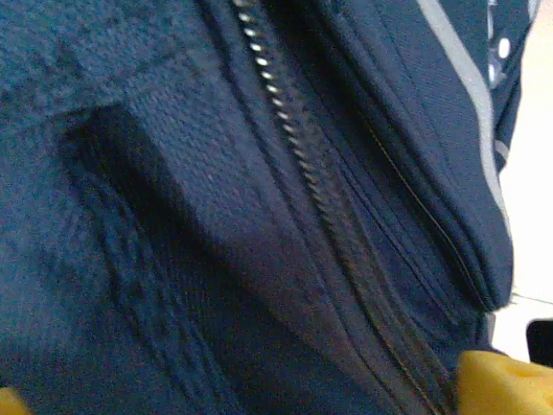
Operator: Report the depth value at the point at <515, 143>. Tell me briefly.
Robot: The point at <515, 143> appears at a camera distance of 550 millimetres.
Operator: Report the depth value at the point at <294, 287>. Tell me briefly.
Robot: The point at <294, 287> appears at a camera distance of 71 millimetres.
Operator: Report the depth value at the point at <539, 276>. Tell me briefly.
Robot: The point at <539, 276> appears at a camera distance of 742 millimetres.
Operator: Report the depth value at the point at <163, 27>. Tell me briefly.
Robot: The point at <163, 27> appears at a camera distance of 55 millimetres.
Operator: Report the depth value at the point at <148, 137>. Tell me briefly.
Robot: The point at <148, 137> appears at a camera distance of 61 millimetres.
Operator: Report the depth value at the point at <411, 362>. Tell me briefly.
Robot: The point at <411, 362> appears at a camera distance of 80 millimetres.
